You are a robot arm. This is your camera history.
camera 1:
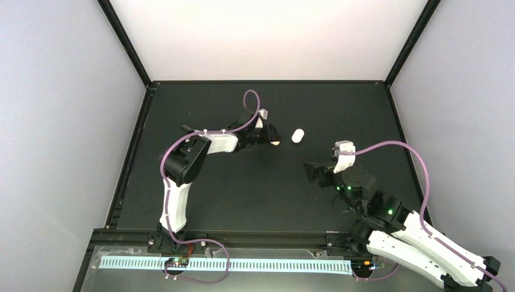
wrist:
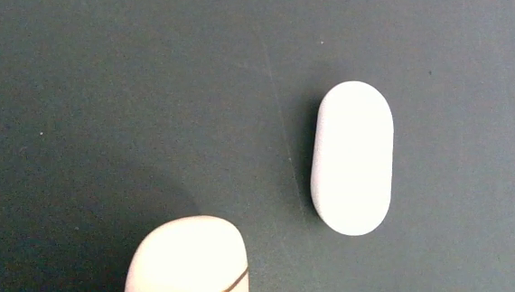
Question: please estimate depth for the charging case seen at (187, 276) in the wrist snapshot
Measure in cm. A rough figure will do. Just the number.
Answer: 9

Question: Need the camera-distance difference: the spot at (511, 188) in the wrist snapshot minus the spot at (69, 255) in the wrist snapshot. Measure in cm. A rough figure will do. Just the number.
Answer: 25

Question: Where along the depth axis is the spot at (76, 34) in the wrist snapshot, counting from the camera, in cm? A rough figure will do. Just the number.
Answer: 10

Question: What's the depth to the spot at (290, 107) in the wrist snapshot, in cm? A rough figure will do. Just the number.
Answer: 16

